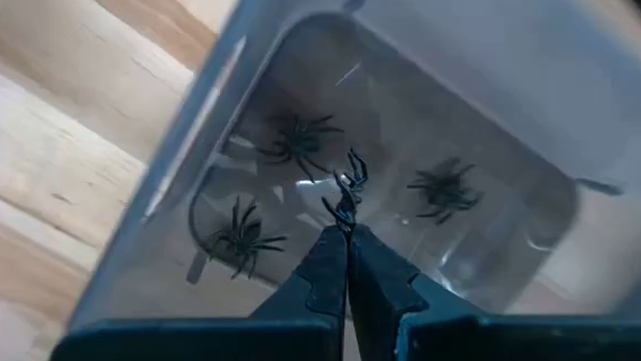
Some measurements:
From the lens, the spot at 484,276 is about 7.6 in away.
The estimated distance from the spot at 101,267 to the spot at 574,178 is 9.2 in.
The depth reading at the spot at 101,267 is 6.3 in.
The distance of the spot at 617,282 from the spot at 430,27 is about 7.4 in.
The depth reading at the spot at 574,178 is 7.3 in.
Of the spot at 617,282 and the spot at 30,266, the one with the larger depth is the spot at 617,282.
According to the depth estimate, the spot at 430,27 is 6.0 in from the camera.
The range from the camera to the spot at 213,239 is 6.5 in.
